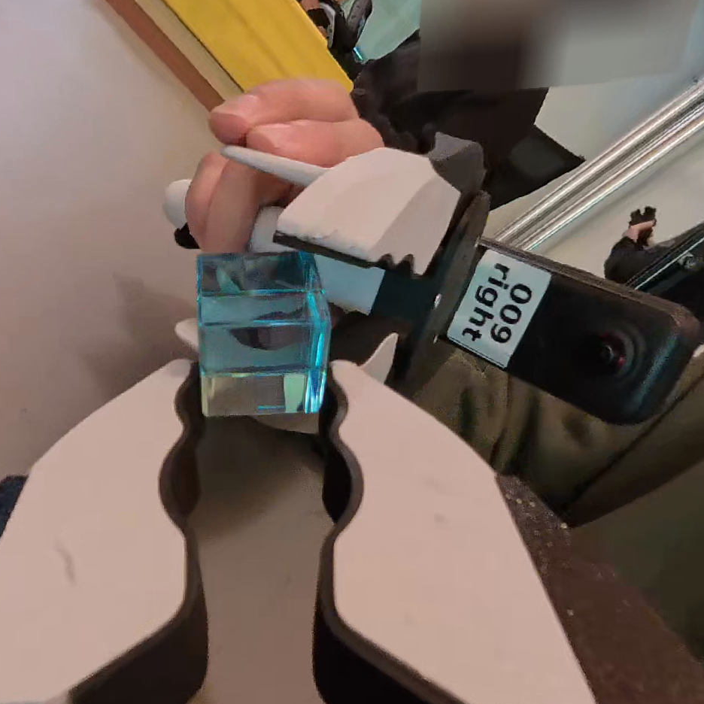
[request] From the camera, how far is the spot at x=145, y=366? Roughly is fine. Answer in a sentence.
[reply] The spot at x=145, y=366 lies at roughly 26 cm from the camera.
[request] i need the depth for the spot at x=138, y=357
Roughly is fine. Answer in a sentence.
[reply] The spot at x=138, y=357 appears at a camera distance of 26 cm.
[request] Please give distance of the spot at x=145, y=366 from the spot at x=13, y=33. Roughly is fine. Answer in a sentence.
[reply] As the crow flies, the spot at x=145, y=366 to the spot at x=13, y=33 is 24 cm.
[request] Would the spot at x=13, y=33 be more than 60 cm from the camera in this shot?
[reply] No.
